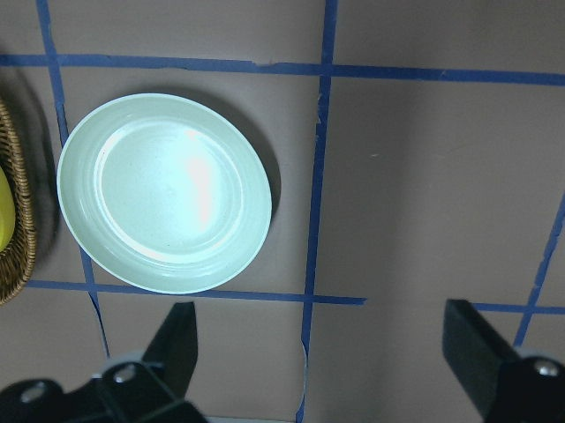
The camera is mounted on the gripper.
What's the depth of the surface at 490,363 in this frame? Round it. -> Its depth is about 11 cm.
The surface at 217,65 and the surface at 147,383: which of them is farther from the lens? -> The surface at 217,65.
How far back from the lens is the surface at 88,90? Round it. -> It's roughly 36 cm from the lens.
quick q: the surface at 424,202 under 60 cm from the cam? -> Yes
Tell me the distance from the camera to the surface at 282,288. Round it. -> 44 cm, roughly.
